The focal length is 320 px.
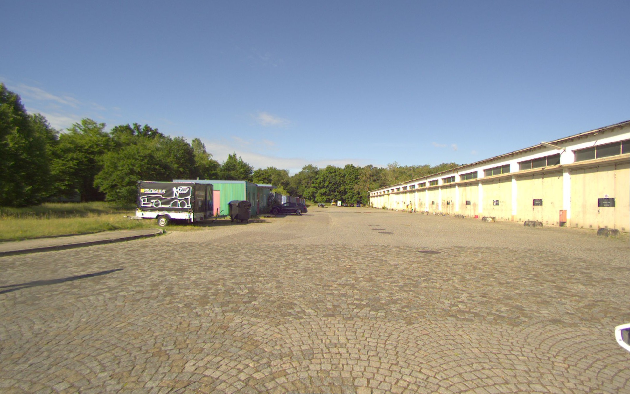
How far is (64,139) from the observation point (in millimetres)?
54064

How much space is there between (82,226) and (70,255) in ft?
18.4

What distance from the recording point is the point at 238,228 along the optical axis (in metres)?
15.5

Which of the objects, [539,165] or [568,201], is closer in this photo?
[568,201]

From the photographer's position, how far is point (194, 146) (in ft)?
250

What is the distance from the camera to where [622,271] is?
7.14 m

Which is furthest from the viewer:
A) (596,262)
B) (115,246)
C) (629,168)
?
(629,168)

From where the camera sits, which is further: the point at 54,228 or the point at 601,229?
the point at 601,229

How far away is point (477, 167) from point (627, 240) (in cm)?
2134

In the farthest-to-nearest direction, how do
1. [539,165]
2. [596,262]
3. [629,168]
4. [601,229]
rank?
[539,165]
[629,168]
[601,229]
[596,262]

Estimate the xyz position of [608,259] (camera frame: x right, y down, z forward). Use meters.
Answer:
(7.80, 1.54, 8.66)

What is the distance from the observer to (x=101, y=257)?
776 cm

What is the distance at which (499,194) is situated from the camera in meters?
29.7

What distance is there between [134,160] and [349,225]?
3910cm

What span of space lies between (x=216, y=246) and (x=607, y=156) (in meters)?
21.1

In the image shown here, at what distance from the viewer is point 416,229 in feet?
54.2

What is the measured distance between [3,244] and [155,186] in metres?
8.37

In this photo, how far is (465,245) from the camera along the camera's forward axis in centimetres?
1088

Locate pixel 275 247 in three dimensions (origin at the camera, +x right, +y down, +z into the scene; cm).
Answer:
(-124, 136, 961)

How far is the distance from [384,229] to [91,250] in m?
12.3

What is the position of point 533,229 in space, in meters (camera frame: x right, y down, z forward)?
(11.39, 1.53, 17.05)

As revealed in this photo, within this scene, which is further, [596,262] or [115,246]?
[115,246]

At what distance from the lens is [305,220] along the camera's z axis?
21865 mm
